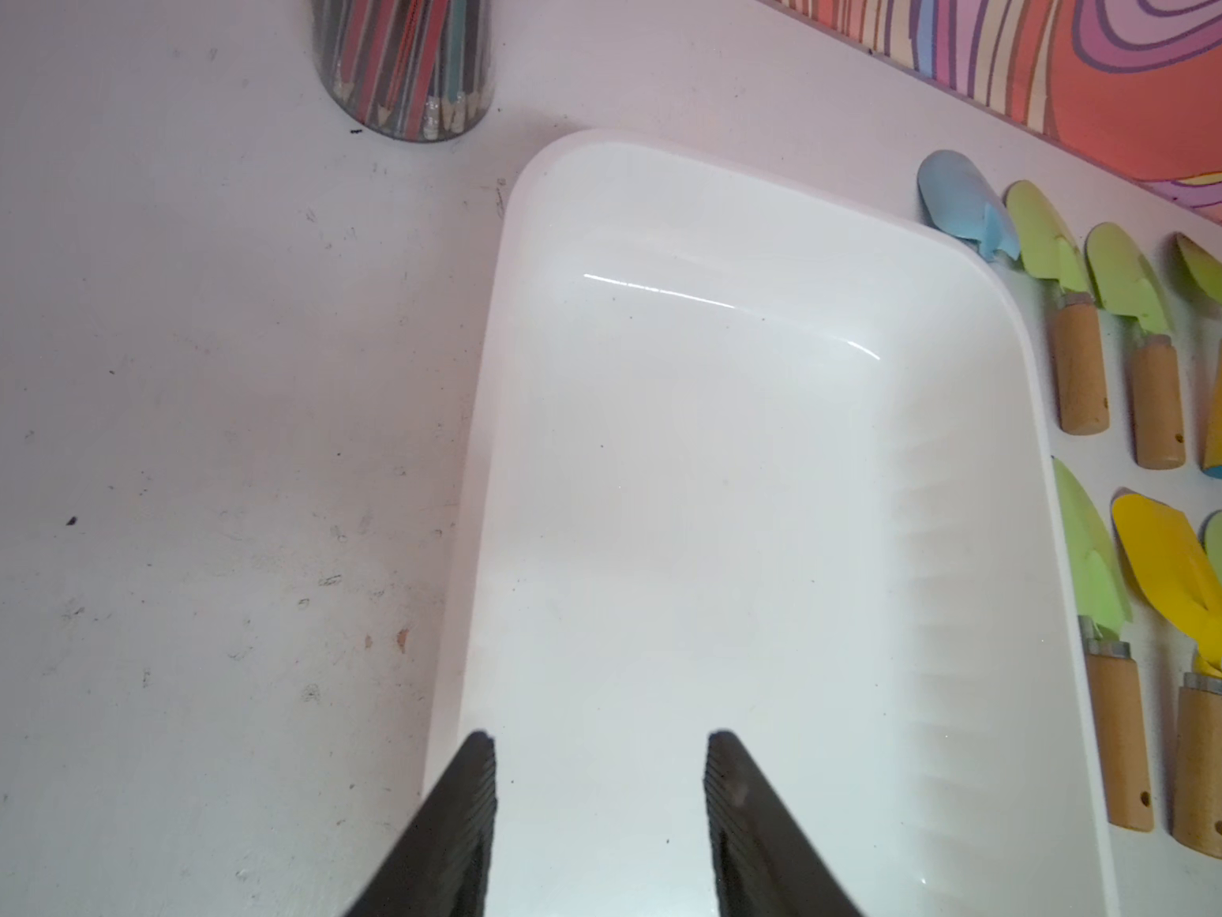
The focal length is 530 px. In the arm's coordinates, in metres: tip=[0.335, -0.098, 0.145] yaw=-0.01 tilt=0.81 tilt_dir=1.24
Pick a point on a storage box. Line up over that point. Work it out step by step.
Storage box: at (740, 492)
Going straight down, the gripper lands at: (498, 695)
Gap right in the picture ≈ 0.111 m
Gap up in the picture ≈ 0.083 m
Picture right, in the arm's axes = (cos(yaw), sin(yaw)) = (cos(-0.01), sin(-0.01)) = (1.000, -0.010)
Picture up, in the arm's axes = (-sin(yaw), cos(yaw)) = (0.010, 1.000)
Move = gap right · picture right + gap up · picture up = 0.111 · (1.000, -0.010) + 0.083 · (0.010, 1.000) = (0.112, 0.082) m
Goal = tip + move = (0.335, -0.098) + (0.112, 0.082) = (0.447, -0.016) m
Length of the move = √(0.112² + 0.082²) = 0.139 m
Lined up to begin with (within 0.02 m)? 0.139 ≥ 0.02, so no
